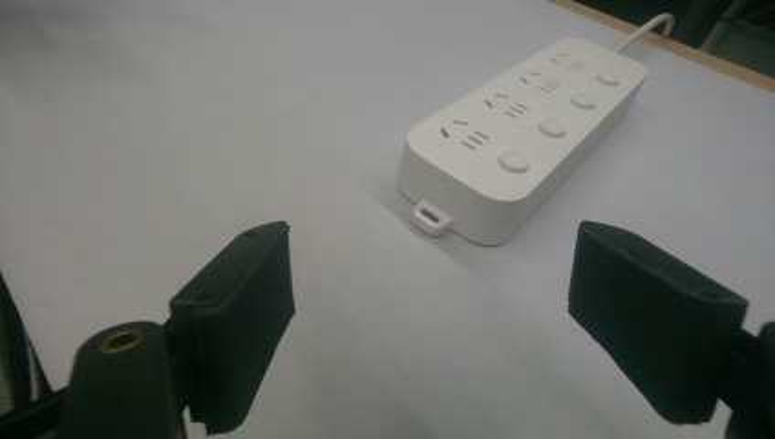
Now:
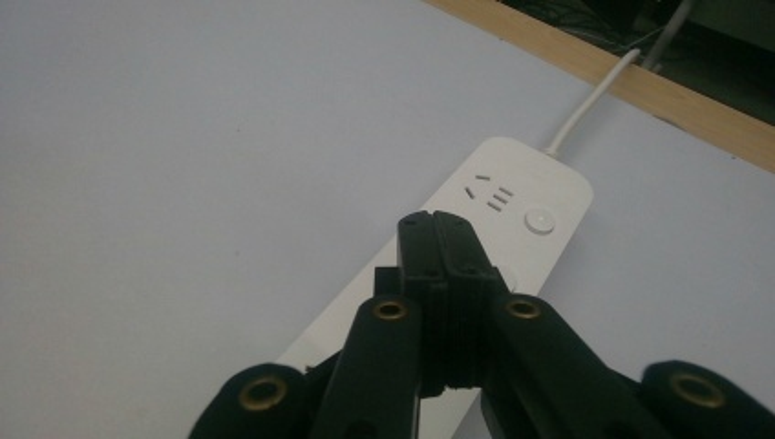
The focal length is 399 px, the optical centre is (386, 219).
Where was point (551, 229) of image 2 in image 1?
[617, 82]
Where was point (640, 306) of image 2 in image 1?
[686, 157]
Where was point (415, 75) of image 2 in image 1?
[493, 20]
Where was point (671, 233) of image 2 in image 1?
[708, 122]
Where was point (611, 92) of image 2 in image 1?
[651, 43]
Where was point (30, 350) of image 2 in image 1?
[233, 129]
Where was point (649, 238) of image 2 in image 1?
[690, 123]
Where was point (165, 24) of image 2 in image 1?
out of view
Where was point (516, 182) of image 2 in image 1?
[588, 59]
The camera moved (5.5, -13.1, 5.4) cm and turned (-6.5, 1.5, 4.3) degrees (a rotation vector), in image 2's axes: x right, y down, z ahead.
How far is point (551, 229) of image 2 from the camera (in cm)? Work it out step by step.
In image 1: (617, 82)
Lens distortion: small
Corrected for the turn = (617, 82) rotated by (6.5, -1.5, -4.3) degrees = (601, 14)
Shift in y = 14 - 229 = -215 px
Pixels from centre = 14 - 219 = -205 px
Depth = (focal length * move down - pixels from centre * move ahead) / shift = (399 * (-13.1) - (-205) * 5.4) / (-215) = (-5226.9 - (-1107)) / (-215) = -4119.9 / (-215) = 19.2 cm
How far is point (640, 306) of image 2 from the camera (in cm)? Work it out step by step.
In image 1: (686, 157)
Lens distortion: small
Corrected for the turn = (686, 157) rotated by (6.5, -1.5, -4.3) degrees = (671, 89)
Shift in y = 89 - 306 = -217 px
Pixels from centre = 89 - 219 = -130 px
Depth = (focal length * move down - pixels from centre * move ahead) / shift = (399 * (-13.1) - (-130) * 5.4) / (-217) = (-5226.9 - (-702)) / (-217) = -4524.9 / (-217) = 20.9 cm
